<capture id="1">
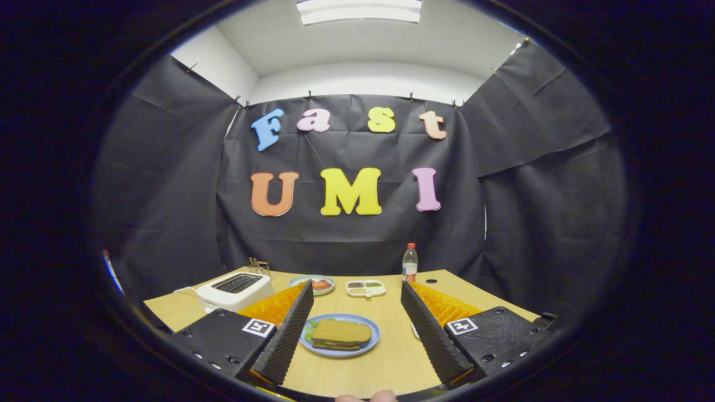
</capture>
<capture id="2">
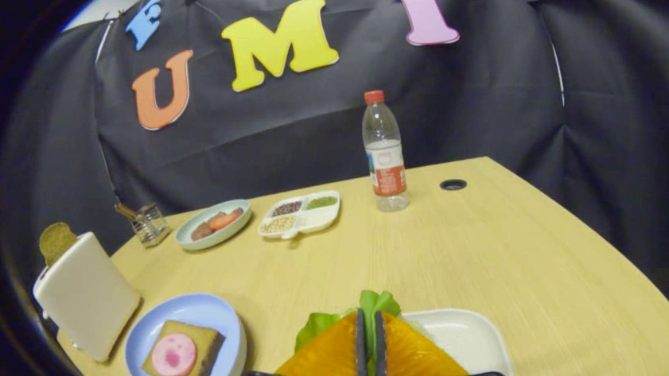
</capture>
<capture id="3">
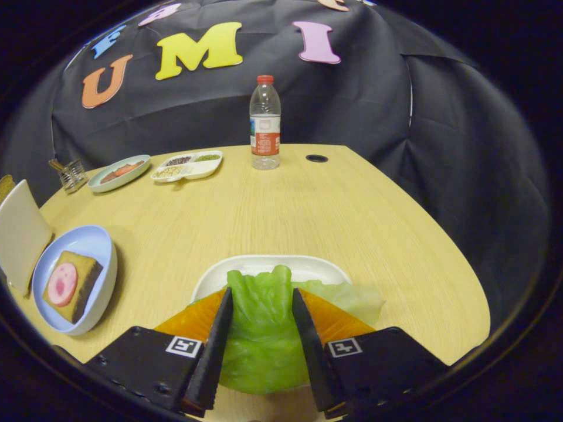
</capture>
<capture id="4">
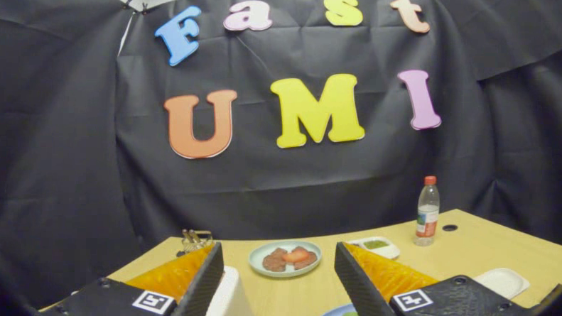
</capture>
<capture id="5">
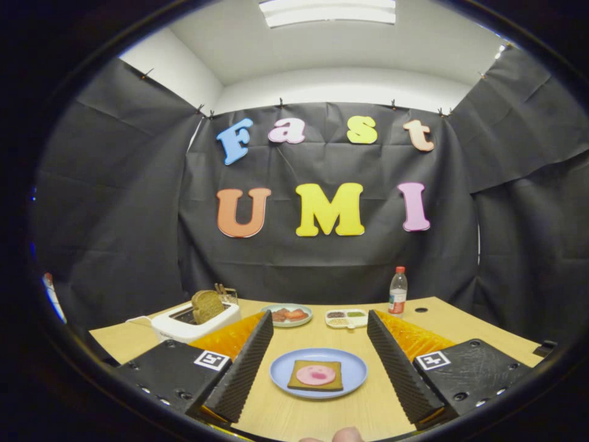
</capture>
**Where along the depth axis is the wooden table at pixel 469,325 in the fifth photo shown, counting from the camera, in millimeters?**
328 mm from the camera.

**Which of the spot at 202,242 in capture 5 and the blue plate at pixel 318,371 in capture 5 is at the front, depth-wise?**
Pretty sure it's the blue plate at pixel 318,371 in capture 5.

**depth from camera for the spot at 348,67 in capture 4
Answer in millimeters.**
The depth is 841 mm.

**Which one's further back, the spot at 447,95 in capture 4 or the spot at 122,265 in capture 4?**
The spot at 447,95 in capture 4 is more distant.

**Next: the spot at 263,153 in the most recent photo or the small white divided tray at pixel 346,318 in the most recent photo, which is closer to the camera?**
Going with the small white divided tray at pixel 346,318 in the most recent photo.

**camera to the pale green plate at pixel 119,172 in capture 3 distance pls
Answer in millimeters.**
Roughly 386 mm.

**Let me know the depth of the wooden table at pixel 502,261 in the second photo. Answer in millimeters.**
235 mm or so.

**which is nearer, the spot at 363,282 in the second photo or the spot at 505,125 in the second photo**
The spot at 363,282 in the second photo is the nearer one.

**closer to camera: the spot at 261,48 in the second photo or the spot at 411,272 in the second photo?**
That would be the spot at 411,272 in the second photo.

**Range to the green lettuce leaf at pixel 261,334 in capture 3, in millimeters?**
Somewhere near 101 mm.

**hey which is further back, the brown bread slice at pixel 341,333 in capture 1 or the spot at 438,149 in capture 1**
The spot at 438,149 in capture 1, it's more distant.

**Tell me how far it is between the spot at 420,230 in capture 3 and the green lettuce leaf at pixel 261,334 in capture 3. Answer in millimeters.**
~262 mm

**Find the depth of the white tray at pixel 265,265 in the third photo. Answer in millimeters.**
174 mm or so.

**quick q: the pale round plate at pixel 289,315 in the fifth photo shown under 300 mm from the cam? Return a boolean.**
false

